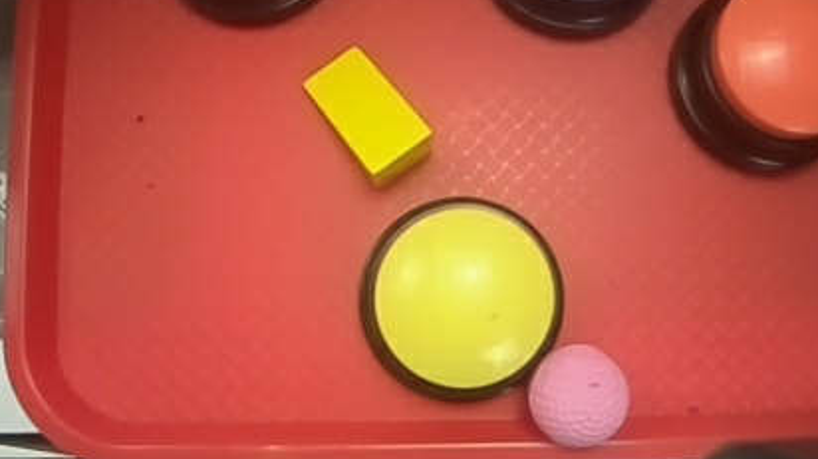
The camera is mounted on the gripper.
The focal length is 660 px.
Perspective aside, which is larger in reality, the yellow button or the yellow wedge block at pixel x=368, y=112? yellow button
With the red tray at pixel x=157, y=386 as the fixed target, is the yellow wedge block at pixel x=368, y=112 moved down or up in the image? down
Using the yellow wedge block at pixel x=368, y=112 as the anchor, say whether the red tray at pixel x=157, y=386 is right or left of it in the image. left
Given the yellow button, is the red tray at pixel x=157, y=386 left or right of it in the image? left
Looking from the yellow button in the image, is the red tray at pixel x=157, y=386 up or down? down
